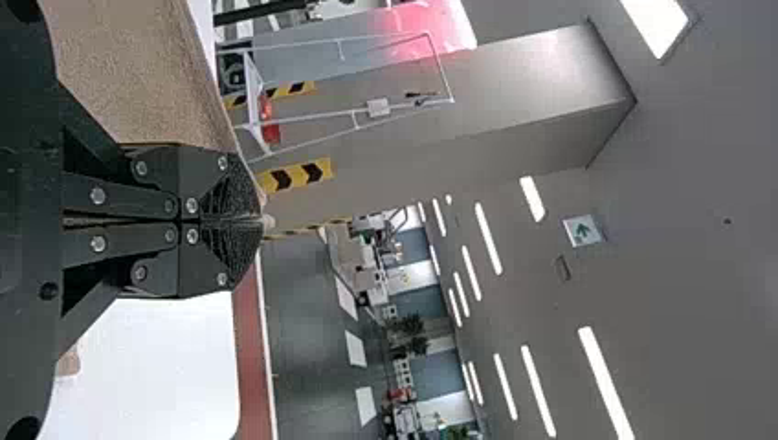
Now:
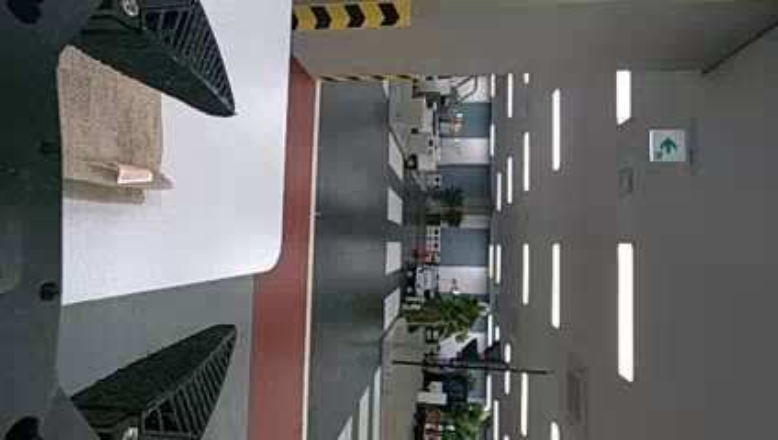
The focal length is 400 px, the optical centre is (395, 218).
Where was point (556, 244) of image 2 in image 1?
[524, 346]
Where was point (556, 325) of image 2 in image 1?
[553, 434]
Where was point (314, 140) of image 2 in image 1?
[260, 299]
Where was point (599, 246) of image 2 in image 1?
[561, 337]
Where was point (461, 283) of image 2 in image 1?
[444, 415]
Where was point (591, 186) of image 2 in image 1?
[535, 281]
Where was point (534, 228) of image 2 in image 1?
[499, 335]
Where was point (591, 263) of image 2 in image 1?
[562, 356]
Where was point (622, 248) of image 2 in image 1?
[583, 334]
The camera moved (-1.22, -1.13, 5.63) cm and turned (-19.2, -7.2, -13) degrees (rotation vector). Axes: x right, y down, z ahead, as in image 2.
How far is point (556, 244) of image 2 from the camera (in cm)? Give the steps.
Same point in image 1: (524, 346)
Lens distortion: small
Corrected for the turn = (524, 346) rotated by (19.2, 7.2, 13) degrees = (555, 242)
Disparity in y = 242 - 244 = -2 px, too small to triangulate
Estimated depth: about 609.0 cm
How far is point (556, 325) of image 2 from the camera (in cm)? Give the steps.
Same point in image 1: (553, 434)
Lens distortion: small
Corrected for the turn = (553, 434) rotated by (19.2, 7.2, 13) degrees = (555, 321)
Disparity in y = 321 - 325 = -4 px, too small to triangulate
Estimated depth: about 595.3 cm
